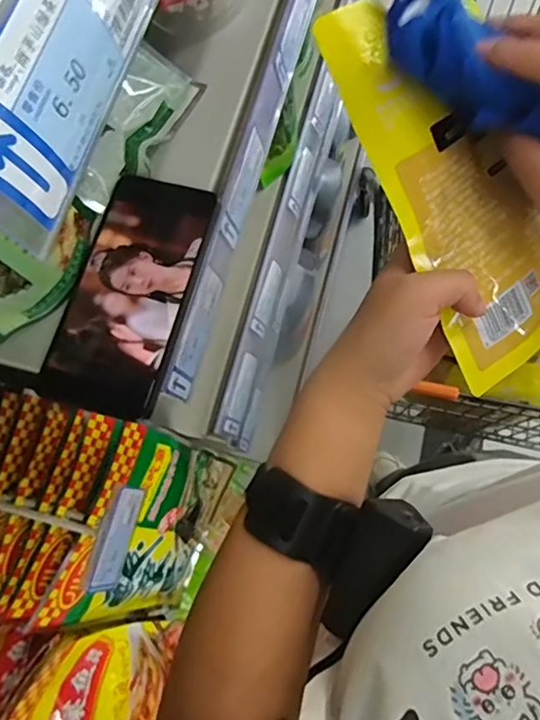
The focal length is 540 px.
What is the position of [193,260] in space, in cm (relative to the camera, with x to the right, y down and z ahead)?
(-5.2, -6.9, 36.3)

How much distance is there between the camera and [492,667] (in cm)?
17.3

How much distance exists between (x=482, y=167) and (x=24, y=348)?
31.3 cm

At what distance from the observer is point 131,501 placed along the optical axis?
0.475 m

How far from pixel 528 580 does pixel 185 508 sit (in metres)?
0.503

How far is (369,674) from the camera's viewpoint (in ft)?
0.654

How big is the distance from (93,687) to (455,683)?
50.8 centimetres

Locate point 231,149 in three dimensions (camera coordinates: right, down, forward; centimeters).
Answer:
(-2.8, -15.9, 39.2)

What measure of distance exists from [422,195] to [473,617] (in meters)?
0.191

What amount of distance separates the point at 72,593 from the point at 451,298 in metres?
0.430

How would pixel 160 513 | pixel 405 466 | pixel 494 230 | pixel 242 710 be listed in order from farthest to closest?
pixel 405 466
pixel 160 513
pixel 494 230
pixel 242 710

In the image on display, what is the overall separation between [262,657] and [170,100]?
379 mm

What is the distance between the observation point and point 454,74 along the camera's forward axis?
24.7 cm

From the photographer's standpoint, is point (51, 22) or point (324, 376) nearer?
point (51, 22)

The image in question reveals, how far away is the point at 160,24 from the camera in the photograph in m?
0.404

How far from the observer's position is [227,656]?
27.9cm

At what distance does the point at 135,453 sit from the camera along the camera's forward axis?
1.744ft

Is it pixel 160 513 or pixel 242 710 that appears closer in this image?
pixel 242 710

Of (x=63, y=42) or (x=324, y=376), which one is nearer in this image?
(x=63, y=42)

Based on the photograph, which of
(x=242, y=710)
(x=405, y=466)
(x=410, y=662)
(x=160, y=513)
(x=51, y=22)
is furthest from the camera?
(x=405, y=466)

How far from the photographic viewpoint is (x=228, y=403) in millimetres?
621

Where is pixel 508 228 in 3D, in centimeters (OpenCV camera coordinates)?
(14.1, -7.8, 30.6)

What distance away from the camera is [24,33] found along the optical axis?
5.10 inches
